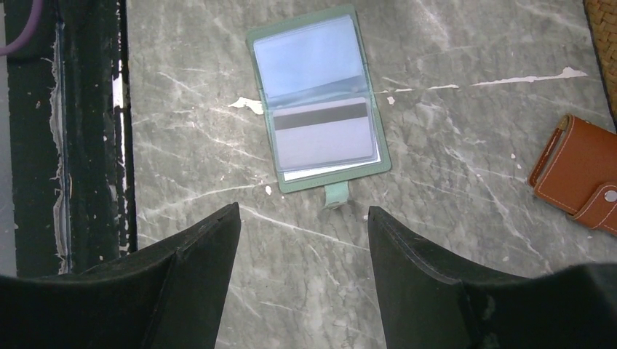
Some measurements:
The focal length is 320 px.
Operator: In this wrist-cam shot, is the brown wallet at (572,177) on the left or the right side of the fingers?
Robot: right
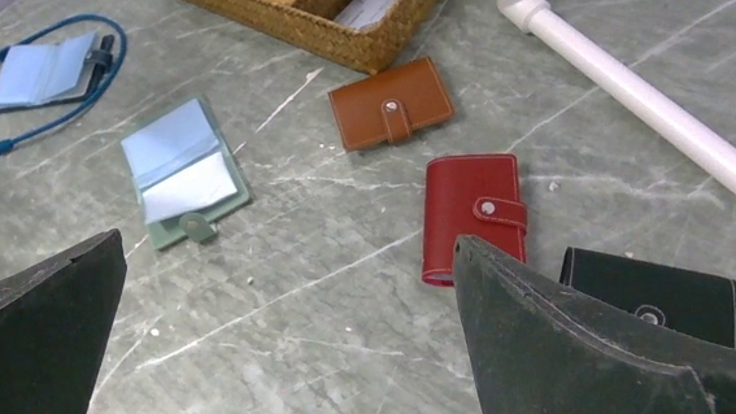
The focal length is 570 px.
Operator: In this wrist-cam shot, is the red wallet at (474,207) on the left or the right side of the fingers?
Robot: right
